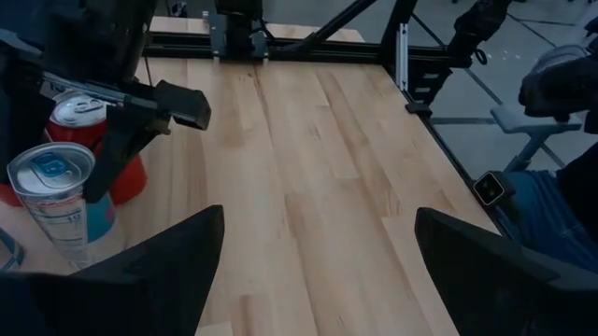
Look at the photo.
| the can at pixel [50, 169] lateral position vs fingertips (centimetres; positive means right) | -18.9 |
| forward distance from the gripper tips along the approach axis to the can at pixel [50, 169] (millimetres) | 103 |
